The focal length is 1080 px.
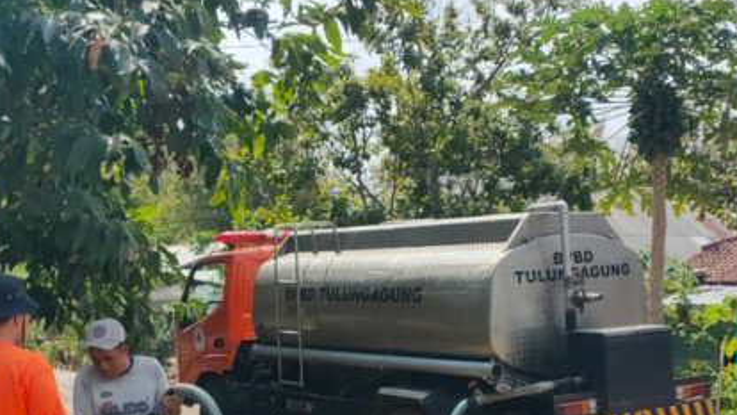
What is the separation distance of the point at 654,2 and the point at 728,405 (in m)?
4.80

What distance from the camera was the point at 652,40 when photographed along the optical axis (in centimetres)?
1051

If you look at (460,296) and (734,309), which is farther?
(734,309)

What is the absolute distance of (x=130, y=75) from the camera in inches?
225

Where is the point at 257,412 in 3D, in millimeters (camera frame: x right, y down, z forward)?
(-1234, 2270, 11940)

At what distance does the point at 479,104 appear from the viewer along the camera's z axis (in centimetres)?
1636

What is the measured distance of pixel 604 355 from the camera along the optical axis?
869 cm

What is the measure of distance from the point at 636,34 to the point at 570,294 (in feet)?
9.66

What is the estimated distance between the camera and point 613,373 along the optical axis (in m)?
8.74

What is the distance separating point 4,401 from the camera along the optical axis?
164 inches

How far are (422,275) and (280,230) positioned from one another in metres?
2.61

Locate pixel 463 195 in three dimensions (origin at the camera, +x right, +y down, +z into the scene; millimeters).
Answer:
(1494, -195, 17016)

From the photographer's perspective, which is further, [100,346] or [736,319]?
[736,319]

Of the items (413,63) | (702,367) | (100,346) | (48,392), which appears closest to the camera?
(48,392)

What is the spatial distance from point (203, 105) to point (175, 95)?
27cm

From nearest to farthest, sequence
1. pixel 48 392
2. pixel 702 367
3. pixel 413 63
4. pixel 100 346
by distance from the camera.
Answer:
pixel 48 392 < pixel 100 346 < pixel 702 367 < pixel 413 63

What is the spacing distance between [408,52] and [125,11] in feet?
33.5

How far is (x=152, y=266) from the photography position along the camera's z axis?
22.7 ft

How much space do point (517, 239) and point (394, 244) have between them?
1713 millimetres

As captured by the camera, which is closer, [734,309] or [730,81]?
[730,81]

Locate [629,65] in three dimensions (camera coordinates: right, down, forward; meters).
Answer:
(2.55, -1.39, 10.64)

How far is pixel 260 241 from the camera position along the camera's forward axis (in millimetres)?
12836

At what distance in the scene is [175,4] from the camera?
22.5 ft
